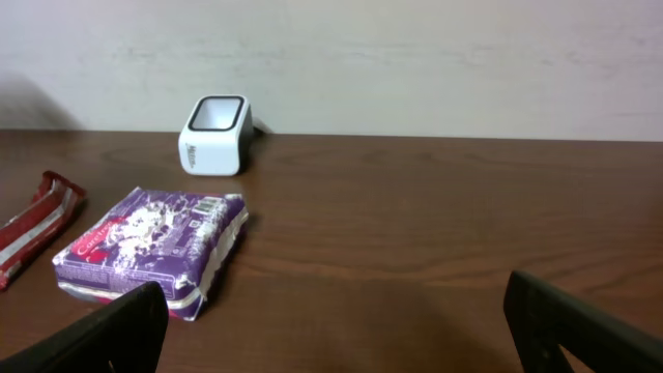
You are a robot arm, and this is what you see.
1. What distance lies between the purple packet and the tips of the gripper? Answer in cm.
Roughly 23.5 cm
2. how far forward must the claw go to be level with the red wrapper
Answer in cm.
Roughly 23.0 cm
3. In the photo, does the red wrapper appear to the left of the hand?
Yes
